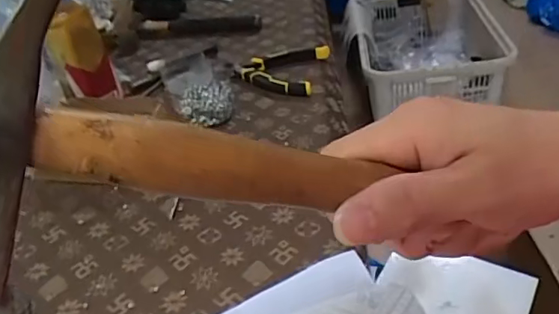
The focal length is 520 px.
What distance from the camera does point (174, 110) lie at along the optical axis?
0.64 metres

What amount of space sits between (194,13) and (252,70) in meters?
0.27

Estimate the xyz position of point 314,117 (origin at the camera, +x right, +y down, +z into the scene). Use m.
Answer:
(0.042, -0.048, 0.623)

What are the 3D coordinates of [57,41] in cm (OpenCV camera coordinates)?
(-26.4, -13.8, 62.9)

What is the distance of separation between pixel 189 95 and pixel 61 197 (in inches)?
7.35

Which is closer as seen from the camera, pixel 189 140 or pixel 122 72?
pixel 189 140

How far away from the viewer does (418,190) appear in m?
0.21

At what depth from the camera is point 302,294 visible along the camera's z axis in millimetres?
409

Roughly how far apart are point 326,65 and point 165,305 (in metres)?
0.42

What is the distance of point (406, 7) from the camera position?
1.88m

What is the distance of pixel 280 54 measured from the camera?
0.75 m

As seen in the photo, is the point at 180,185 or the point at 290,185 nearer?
the point at 180,185

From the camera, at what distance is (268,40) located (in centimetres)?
80.1

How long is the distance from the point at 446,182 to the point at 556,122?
76 mm

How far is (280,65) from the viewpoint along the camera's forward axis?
2.356ft

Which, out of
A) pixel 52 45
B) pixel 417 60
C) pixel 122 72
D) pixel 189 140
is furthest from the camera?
pixel 417 60

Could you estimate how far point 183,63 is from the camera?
0.75 meters

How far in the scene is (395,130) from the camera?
227 mm

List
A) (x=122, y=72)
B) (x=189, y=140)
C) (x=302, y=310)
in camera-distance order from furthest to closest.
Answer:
(x=122, y=72) > (x=302, y=310) > (x=189, y=140)

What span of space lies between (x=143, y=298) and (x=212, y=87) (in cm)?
29.1

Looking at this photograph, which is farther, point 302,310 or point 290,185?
point 302,310

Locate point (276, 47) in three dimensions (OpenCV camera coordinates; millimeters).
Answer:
(-4, -165, 783)

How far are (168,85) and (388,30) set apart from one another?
145.4 centimetres
